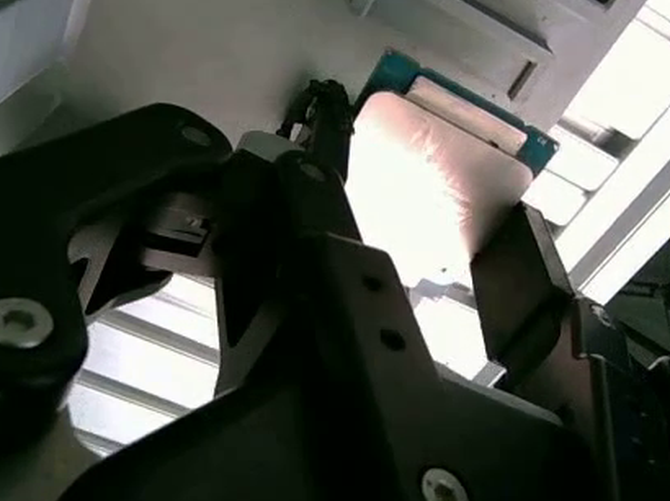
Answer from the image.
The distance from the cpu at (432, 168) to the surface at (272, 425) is 8 cm.
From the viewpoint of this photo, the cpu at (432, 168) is 14 cm away.
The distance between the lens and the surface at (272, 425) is 7 cm.
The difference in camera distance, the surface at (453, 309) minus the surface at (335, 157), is 13 cm.
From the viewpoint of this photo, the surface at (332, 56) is 19 cm away.
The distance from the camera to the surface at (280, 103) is 20 cm.
